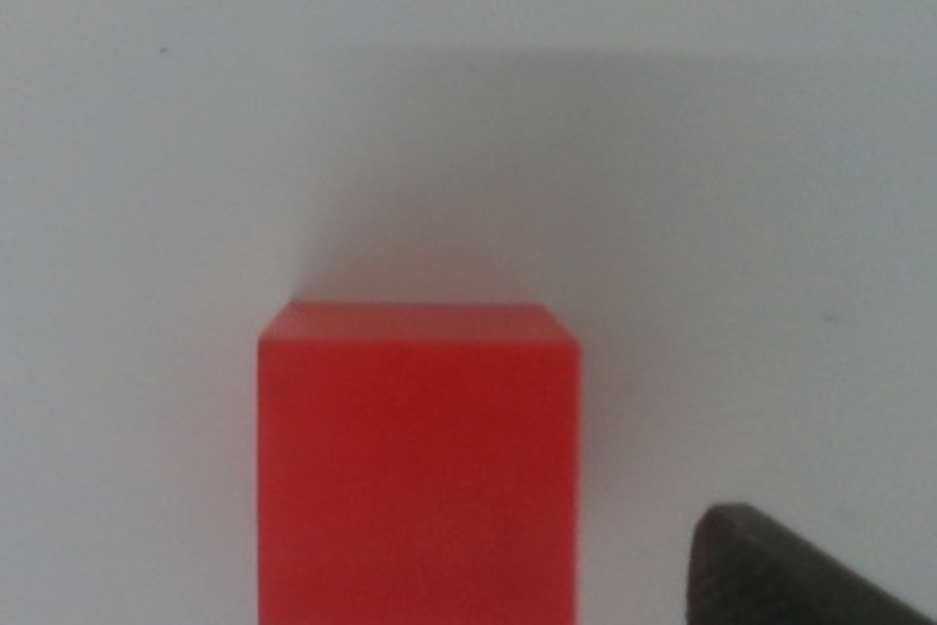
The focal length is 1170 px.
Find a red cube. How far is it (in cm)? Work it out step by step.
Pixel: (419, 479)
Opposite edges: (260, 480), (578, 484)
Apparent size = √((578 - 260)² + (484 - 480)²) = 318 px
True size ≈ 4.6 cm
Depth = focal length × true size / apparent size = 1170 × 4.6 / 318 = 16.9 cm
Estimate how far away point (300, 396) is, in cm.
17.2
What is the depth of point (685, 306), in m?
0.222
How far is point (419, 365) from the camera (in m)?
0.170
